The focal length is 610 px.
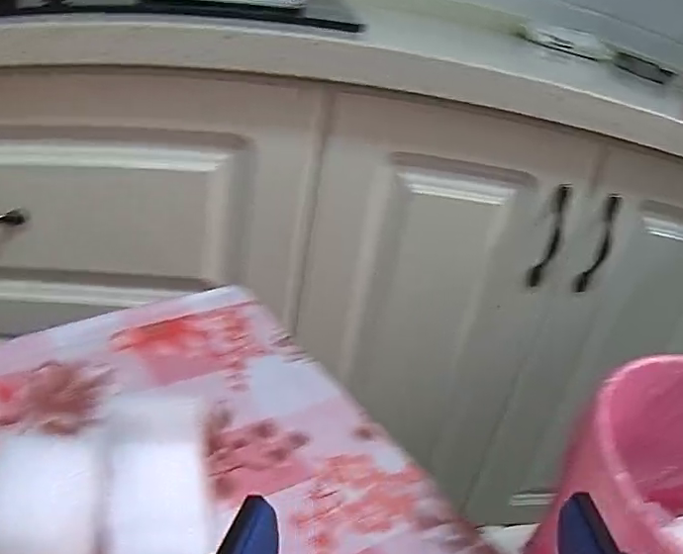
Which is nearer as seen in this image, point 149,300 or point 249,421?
point 249,421

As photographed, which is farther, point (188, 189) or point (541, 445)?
point (541, 445)

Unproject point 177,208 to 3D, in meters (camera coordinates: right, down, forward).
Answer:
(-0.167, -0.072, 0.607)

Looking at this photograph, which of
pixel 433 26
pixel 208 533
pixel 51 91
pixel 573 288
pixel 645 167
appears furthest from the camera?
pixel 433 26

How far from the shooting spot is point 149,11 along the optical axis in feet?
1.78

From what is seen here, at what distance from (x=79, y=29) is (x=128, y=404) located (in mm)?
368

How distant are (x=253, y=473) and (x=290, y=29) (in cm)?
39.0

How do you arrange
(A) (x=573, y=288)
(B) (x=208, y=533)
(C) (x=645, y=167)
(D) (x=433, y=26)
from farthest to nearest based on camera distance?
(D) (x=433, y=26) > (A) (x=573, y=288) > (C) (x=645, y=167) > (B) (x=208, y=533)

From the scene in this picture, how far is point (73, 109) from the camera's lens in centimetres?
54.0

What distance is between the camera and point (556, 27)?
3.546ft

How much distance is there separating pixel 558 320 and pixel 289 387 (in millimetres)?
434

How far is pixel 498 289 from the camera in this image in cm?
69.1

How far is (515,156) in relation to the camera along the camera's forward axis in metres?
0.60

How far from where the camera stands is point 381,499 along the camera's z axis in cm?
33.3

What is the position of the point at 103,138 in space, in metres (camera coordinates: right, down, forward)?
(-0.237, -0.142, 0.565)

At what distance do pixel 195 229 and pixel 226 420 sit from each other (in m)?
0.30

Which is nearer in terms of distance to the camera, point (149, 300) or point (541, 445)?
point (149, 300)

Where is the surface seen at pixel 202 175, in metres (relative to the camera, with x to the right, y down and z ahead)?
(-0.139, -0.102, 0.593)

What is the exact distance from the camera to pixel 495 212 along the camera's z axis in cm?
63.8

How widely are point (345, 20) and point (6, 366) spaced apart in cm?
44.8

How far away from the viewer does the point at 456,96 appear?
0.54m

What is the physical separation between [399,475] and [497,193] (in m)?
0.37

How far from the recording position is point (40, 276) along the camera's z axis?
63.2cm
